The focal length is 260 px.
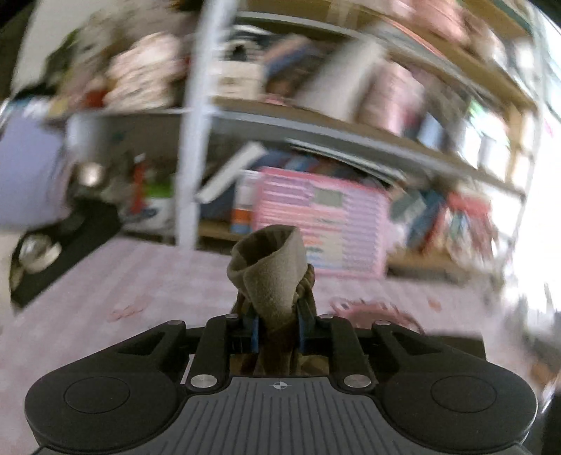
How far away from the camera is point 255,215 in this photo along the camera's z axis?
1.746 feet

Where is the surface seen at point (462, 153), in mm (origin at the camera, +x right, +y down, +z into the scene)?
(427, -207, 483)

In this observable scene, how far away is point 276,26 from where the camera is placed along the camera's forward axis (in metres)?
0.511

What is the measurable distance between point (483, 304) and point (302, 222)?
0.512m

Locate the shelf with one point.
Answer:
(316, 123)

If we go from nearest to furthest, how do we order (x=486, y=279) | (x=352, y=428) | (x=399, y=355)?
(x=352, y=428)
(x=399, y=355)
(x=486, y=279)

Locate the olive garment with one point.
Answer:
[270,277]

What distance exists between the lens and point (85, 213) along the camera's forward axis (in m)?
0.470

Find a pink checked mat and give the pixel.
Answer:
(105, 280)

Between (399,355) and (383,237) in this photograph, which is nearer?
(399,355)

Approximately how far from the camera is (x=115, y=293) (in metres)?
0.357

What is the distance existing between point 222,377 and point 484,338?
54.8cm

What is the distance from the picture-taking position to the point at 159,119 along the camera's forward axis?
72.2cm

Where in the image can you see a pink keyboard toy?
(321, 231)

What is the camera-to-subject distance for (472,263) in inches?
25.60

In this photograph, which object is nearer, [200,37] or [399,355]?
[399,355]

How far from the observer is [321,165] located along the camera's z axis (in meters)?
0.592

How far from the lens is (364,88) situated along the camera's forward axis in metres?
0.472

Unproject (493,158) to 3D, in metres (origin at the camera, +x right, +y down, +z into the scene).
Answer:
(0.554, -0.217, 0.491)

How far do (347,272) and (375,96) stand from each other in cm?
38.9

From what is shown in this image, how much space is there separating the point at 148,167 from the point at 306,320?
756mm
